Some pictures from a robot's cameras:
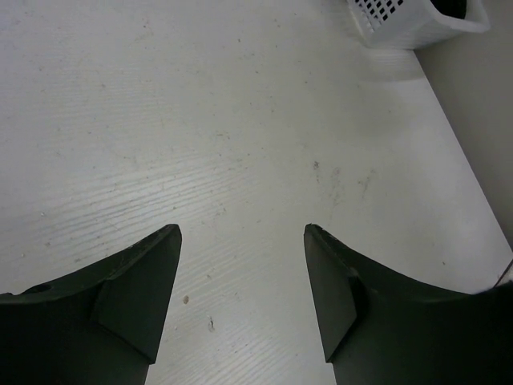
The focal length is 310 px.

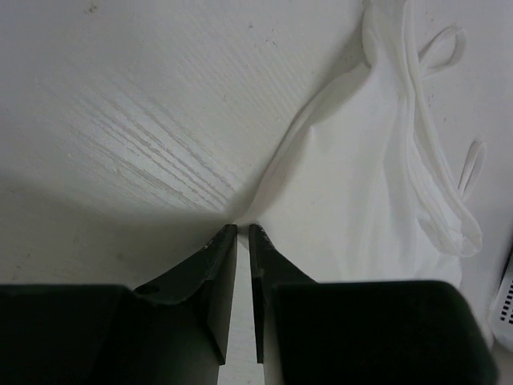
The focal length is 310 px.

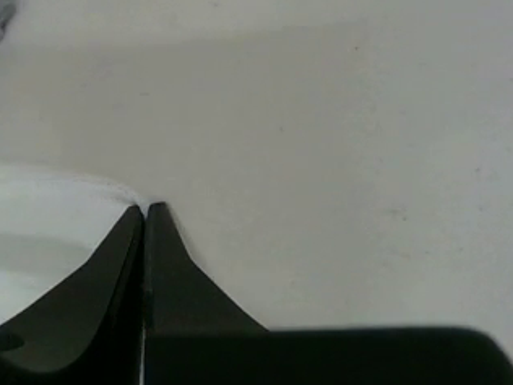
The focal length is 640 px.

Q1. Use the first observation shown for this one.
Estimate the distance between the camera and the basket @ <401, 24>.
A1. 43 cm

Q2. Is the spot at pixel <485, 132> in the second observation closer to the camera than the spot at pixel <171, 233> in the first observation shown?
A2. nope

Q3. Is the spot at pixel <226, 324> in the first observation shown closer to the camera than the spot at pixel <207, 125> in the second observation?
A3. nope

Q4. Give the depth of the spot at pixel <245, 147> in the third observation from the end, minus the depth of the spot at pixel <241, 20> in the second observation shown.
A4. 16 cm

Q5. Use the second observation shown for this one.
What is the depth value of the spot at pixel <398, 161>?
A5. 23 cm

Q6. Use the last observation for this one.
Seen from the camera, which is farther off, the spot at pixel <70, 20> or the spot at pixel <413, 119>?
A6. the spot at pixel <70, 20>

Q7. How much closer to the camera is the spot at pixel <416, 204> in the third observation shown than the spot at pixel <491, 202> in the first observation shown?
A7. 17 cm

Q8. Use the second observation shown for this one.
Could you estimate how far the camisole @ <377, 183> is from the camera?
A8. 22 cm

